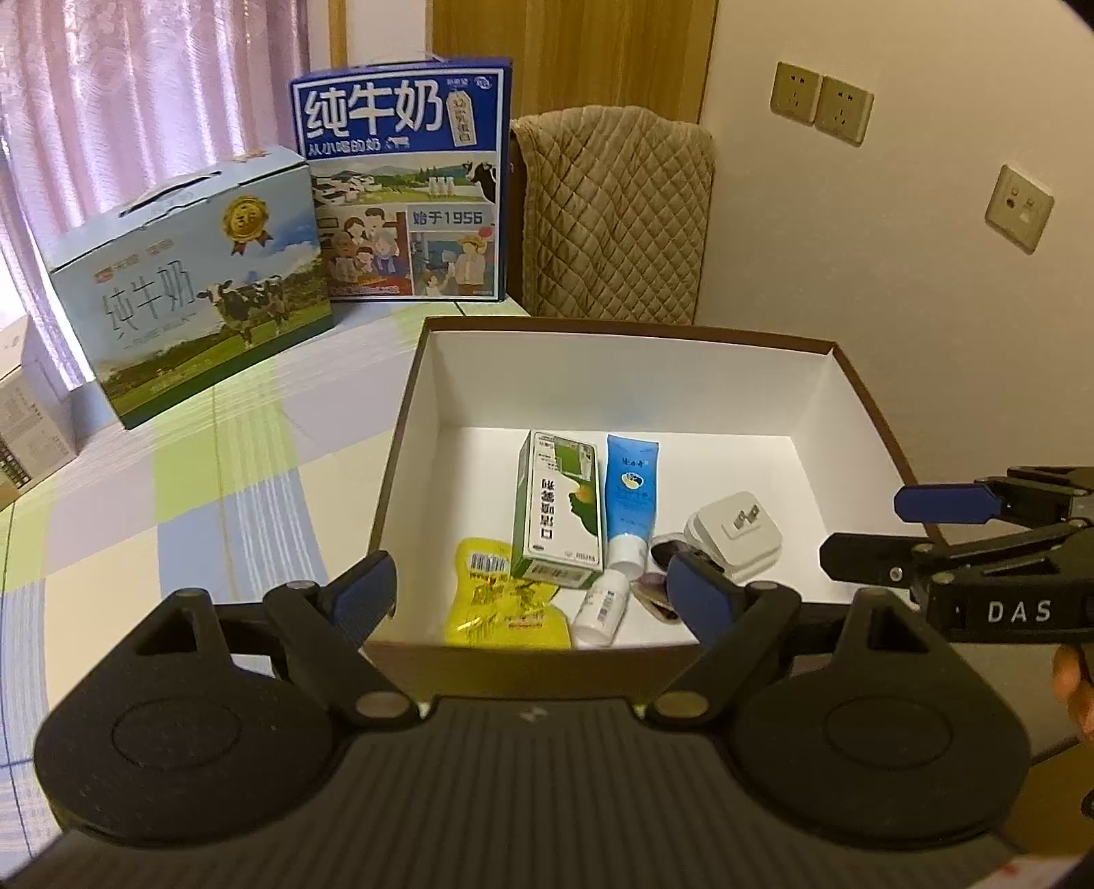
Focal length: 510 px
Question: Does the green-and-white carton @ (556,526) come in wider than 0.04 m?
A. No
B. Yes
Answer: B.

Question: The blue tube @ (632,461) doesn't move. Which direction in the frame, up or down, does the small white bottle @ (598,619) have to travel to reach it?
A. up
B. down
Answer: A.

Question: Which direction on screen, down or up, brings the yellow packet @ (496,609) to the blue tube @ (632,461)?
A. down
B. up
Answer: B.

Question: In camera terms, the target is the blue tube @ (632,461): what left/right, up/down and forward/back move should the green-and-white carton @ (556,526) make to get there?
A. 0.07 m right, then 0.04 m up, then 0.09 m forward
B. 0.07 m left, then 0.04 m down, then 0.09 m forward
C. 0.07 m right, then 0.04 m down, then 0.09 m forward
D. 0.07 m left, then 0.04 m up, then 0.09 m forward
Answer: A.

